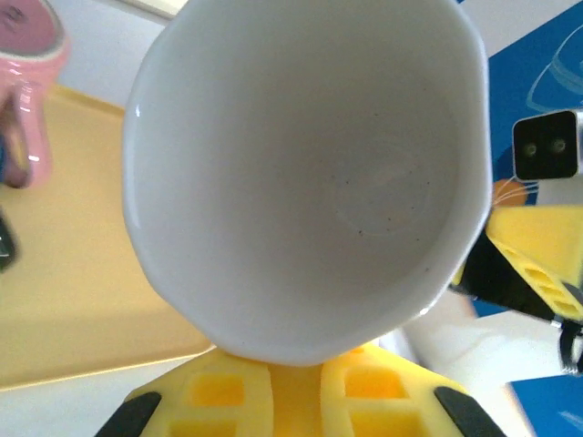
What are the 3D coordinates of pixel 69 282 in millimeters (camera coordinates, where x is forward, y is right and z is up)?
(293, -183, -53)

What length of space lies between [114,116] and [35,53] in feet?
0.553

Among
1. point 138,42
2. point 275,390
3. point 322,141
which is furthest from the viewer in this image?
point 138,42

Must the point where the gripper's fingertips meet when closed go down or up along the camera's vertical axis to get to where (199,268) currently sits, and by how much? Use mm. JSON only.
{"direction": "up", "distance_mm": 23}

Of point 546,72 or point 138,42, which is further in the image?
point 546,72

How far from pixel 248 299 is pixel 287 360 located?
1.9 centimetres

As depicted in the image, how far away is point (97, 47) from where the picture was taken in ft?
1.372

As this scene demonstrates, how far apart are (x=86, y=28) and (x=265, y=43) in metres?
0.444

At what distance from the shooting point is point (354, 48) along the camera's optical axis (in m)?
0.086

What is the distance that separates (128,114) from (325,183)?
0.059m

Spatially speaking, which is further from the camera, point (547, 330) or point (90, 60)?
point (547, 330)

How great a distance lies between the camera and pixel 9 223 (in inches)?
10.97

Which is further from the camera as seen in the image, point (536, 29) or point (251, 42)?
point (536, 29)

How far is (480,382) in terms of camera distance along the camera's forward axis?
2.233 feet

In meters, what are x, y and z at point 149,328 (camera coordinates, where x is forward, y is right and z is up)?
(0.327, -0.130, -0.101)

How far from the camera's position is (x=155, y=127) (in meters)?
0.084

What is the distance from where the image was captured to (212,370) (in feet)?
0.229

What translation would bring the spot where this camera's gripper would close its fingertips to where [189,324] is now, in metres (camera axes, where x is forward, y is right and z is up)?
(0.265, -0.105, -0.072)

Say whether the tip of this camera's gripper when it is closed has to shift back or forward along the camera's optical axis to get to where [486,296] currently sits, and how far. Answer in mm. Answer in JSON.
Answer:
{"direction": "forward", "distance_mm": 142}

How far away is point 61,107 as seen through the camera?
0.349 metres

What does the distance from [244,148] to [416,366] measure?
0.069 metres

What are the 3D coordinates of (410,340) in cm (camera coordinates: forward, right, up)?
(71.1, 23.6, -24.5)

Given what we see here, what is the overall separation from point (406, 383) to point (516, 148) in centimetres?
23.5

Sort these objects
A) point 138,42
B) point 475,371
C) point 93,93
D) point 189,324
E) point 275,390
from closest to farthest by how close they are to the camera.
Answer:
point 275,390, point 189,324, point 93,93, point 138,42, point 475,371

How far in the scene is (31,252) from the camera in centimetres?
28.1

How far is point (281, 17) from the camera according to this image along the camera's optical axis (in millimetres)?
83

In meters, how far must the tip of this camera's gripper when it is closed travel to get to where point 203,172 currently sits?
0.053
